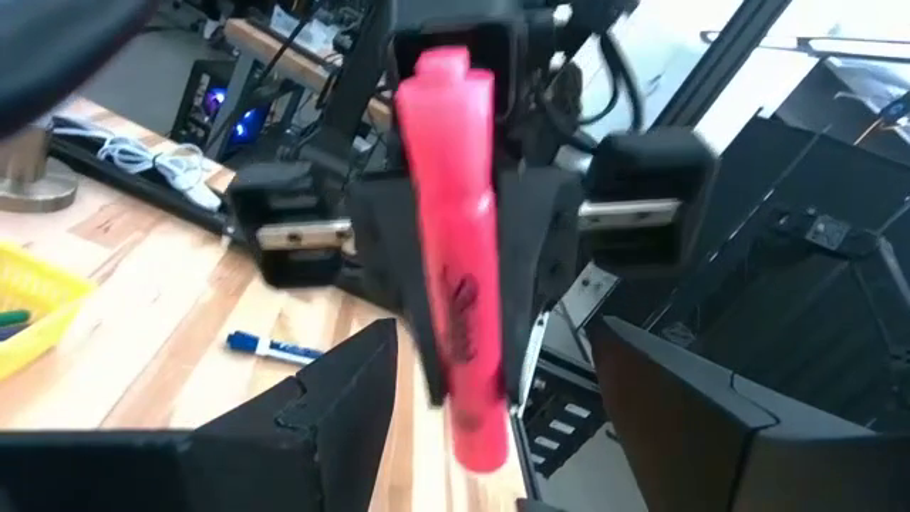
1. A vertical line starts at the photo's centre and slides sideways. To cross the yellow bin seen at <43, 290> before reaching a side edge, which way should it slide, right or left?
Left
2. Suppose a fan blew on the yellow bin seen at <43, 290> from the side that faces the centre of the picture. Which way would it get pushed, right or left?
Left
